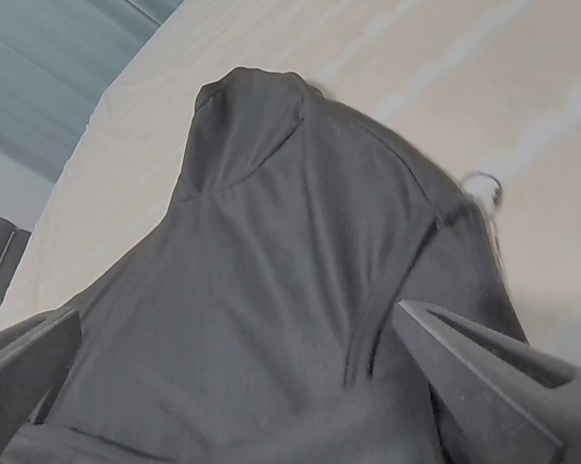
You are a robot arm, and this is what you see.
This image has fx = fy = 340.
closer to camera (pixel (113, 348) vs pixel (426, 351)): pixel (426, 351)
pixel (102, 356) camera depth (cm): 30.0
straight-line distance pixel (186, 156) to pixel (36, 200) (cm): 244.6
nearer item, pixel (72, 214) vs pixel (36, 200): pixel (72, 214)
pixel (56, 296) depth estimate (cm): 48.9
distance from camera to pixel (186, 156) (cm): 32.4
